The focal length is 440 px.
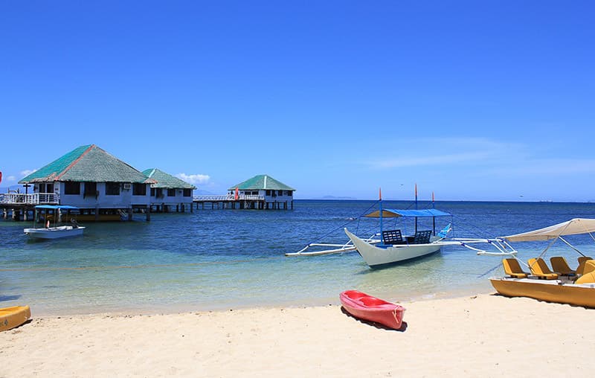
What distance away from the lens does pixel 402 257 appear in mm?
16062

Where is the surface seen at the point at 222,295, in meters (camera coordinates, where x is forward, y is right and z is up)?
(11.12, -1.89, -2.65)

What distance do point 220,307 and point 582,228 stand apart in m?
8.66

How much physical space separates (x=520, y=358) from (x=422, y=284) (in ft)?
21.7

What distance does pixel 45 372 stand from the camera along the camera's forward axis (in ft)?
18.5

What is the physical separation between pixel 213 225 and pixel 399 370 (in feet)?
99.0

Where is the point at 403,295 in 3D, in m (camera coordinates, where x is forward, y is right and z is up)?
(11.12, 2.65, -2.67)

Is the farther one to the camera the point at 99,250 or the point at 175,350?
the point at 99,250

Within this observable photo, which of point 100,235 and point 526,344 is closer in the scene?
point 526,344

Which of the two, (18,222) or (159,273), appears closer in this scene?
(159,273)

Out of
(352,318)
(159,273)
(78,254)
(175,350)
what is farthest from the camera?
(78,254)

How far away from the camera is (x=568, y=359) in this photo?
600 cm

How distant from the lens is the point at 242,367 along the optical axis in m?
5.84

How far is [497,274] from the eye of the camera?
10.9 metres

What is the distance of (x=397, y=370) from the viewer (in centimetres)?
564

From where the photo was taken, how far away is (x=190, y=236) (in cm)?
2644

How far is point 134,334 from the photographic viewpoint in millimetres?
7426

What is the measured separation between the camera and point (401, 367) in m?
5.74

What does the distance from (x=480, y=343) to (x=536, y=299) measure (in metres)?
3.80

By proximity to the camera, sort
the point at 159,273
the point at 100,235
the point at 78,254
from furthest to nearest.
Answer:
the point at 100,235
the point at 78,254
the point at 159,273

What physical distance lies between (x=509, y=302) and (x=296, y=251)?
37.0 ft

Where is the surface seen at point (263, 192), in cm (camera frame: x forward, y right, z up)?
(5788, -441, -44)

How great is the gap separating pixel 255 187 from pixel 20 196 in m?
30.7
